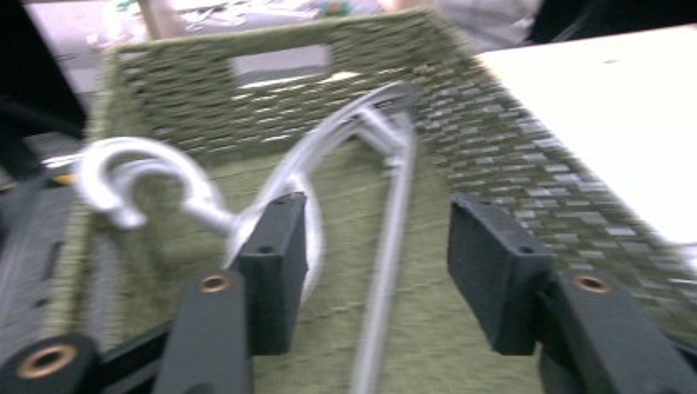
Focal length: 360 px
So how far is point column 671, row 303 from point column 493, row 363, in millimetres?
Answer: That's roughly 107mm.
So how far is point column 142, row 353 from point column 201, row 339, in millimetres?
Answer: That's roughly 16mm.
So how far is point column 45, row 206 from point column 269, row 22, in millimetres?
Answer: That's roughly 1427mm.
Which object lies further away from the lens, point column 201, row 339 or point column 45, row 206?
Answer: point column 45, row 206
What depth does the camera see point column 269, row 22 at, in millimetres?
Answer: That's 2020mm.
I need to know: is point column 274, row 162 nearer the camera than point column 671, row 303 is? Reply YES or NO.
Answer: NO
distance from camera to point column 493, row 363, in millimetres?
Answer: 239mm, roughly.
What's the z-distance of point column 142, row 353 from the camera, in millimetres?
Answer: 62mm, roughly.
